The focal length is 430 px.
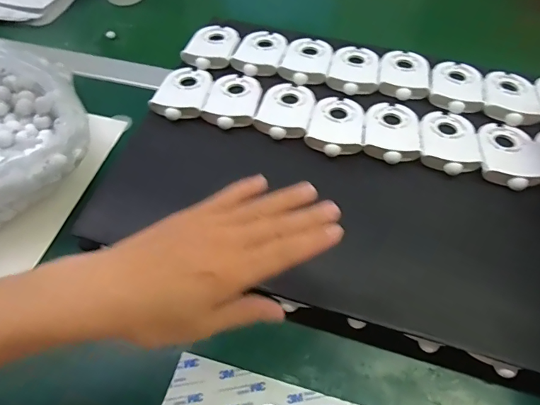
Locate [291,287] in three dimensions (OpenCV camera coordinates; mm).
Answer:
(21, 81, 407)

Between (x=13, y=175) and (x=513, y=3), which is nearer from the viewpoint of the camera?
(x=13, y=175)

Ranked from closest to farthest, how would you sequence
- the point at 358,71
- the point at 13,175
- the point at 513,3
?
the point at 13,175 < the point at 358,71 < the point at 513,3

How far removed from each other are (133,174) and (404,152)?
11.03 inches

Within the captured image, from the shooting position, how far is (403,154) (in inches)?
16.93

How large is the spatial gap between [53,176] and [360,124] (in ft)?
1.032

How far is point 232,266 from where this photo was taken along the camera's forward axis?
0.844ft

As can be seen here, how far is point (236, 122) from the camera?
0.461m

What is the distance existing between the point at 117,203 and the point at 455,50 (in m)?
0.762

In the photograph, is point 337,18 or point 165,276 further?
point 337,18

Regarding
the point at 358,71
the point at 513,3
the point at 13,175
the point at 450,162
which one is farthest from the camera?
the point at 513,3

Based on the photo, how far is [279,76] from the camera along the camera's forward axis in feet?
1.678

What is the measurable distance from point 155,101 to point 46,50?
20.3 centimetres

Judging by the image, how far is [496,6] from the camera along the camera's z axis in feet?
2.703

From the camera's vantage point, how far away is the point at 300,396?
0.343m

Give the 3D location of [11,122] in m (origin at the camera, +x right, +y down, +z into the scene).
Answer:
(-0.258, -0.080, 0.426)

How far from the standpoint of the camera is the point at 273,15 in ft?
2.837

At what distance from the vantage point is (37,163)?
0.381m

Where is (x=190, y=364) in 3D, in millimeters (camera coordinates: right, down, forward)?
(-67, 136, 357)

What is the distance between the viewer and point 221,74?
20.25 inches

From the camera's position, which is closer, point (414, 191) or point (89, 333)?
point (89, 333)

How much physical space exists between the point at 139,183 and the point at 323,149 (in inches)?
7.65
